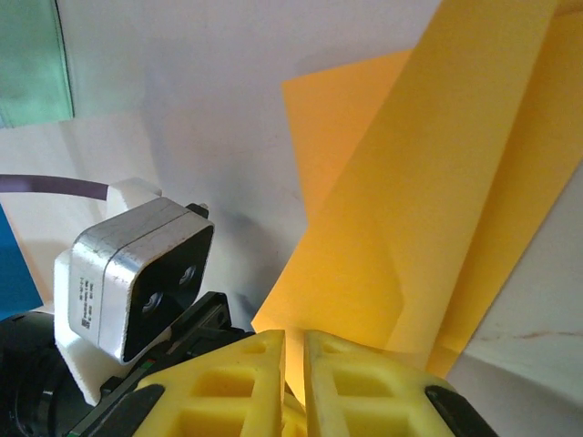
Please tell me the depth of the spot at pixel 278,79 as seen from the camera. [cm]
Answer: 11.6 cm
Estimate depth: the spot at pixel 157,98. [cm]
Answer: 21.2 cm
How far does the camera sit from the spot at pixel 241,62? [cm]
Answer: 13.0 cm
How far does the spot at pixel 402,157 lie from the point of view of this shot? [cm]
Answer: 8.2 cm
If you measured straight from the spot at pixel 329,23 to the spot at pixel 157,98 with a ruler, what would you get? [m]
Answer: 0.151 m
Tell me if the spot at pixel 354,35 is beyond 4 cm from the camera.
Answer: Yes
